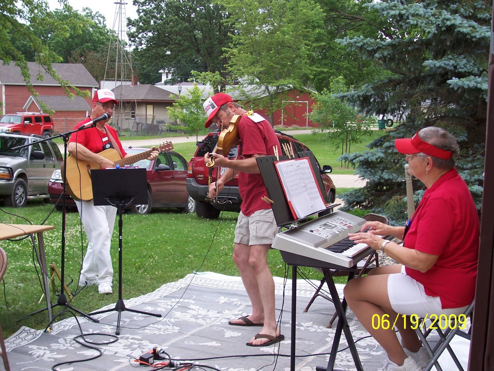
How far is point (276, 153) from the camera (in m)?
4.301
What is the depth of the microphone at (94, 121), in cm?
468.4
